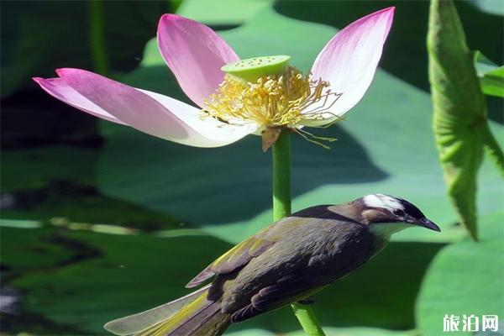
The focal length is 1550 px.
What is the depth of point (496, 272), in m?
0.943
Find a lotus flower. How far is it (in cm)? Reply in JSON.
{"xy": [233, 86], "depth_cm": 77.2}
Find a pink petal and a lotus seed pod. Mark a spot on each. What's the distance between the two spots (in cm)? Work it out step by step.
Pink petal: pixel (144, 110), depth ≈ 72.6 cm
Lotus seed pod: pixel (257, 67), depth ≈ 74.6 cm
Gap across the image ≈ 5.7 cm
Depth gap = 74.6 - 72.6 = 2.0 cm
Distance = √(gap across the image² + depth gap²) = √(5.7² + 2.0²) = 6.0 cm
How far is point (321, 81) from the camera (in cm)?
77.4
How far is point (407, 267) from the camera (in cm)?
109.6
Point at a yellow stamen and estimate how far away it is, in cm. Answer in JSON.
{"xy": [271, 99], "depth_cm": 75.5}
